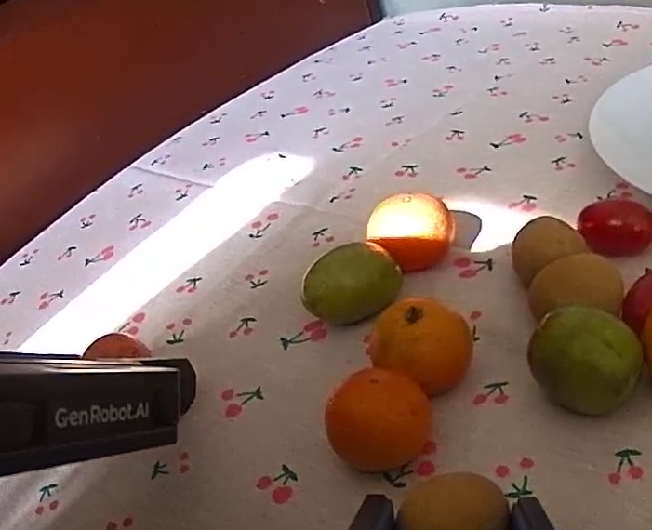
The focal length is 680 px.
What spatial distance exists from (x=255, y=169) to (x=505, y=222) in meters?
0.16

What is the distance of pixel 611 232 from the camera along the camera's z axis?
0.24m

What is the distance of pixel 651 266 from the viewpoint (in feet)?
0.75

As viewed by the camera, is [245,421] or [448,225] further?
[448,225]

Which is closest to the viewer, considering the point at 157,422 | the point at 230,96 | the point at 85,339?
the point at 157,422

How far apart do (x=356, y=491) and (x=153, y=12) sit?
37.1 cm

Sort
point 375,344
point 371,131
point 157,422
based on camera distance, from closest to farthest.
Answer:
point 157,422, point 375,344, point 371,131

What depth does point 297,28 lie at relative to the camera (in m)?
0.54

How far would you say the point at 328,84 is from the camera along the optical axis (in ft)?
1.53

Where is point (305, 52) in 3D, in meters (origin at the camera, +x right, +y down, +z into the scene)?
(-0.021, -0.173, 0.549)

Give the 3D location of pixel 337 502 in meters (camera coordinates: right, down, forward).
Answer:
(0.002, 0.066, 0.188)

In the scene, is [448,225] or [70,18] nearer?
[448,225]

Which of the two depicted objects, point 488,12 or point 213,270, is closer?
point 213,270

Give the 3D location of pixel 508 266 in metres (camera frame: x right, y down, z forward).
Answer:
(0.067, 0.000, 0.252)

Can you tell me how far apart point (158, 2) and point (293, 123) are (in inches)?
5.33

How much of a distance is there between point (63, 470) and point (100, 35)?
295mm

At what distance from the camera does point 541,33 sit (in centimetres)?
47.0

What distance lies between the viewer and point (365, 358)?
0.771 ft

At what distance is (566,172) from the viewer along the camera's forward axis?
0.969 feet

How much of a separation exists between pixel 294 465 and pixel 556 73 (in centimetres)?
30.3

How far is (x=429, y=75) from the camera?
1.450ft

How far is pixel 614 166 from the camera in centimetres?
26.7

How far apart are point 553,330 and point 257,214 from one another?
18.8 cm
